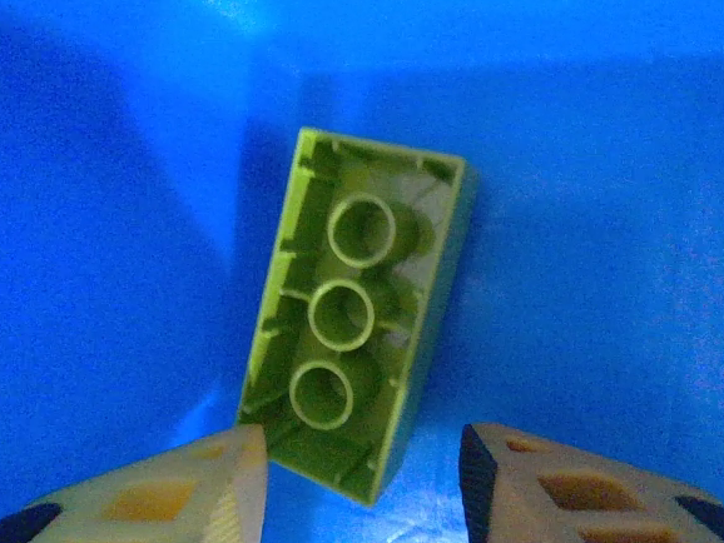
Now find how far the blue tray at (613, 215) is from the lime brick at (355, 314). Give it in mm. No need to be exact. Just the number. 57
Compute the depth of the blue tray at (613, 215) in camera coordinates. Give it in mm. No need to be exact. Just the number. 95
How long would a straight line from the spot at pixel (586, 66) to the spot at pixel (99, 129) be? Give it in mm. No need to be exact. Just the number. 91
